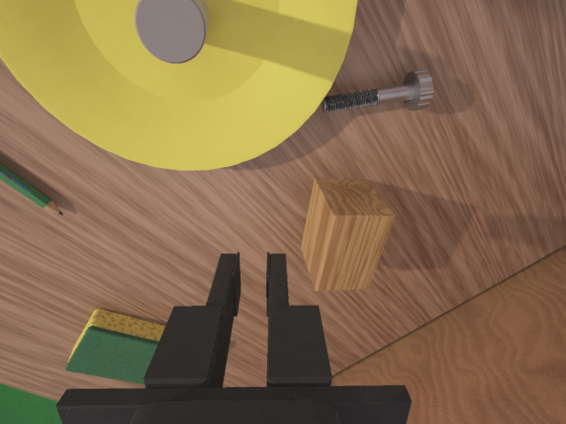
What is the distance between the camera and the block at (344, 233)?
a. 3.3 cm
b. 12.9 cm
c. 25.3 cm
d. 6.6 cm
c
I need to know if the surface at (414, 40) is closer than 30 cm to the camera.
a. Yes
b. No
a
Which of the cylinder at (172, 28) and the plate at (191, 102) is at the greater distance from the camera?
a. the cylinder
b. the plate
b
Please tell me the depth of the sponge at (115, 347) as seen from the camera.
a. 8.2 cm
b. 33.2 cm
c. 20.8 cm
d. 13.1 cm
b
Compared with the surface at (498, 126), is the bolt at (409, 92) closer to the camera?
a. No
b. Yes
b
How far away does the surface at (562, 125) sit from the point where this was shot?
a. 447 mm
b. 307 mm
b
